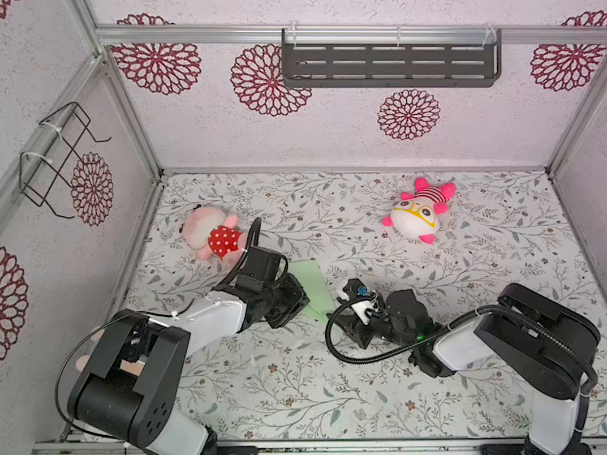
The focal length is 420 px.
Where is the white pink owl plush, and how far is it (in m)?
(416, 215), 1.040 m
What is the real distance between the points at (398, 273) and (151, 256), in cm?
61.2
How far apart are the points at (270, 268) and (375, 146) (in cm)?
60.0
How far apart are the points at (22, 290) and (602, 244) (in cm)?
129.7
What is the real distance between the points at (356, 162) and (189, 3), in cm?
60.3
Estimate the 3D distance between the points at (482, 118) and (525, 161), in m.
0.23
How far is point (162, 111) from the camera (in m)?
1.13
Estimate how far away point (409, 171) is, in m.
1.26
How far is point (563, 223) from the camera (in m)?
1.13
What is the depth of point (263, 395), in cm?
84.2
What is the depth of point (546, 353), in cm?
50.1
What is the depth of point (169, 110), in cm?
112.6
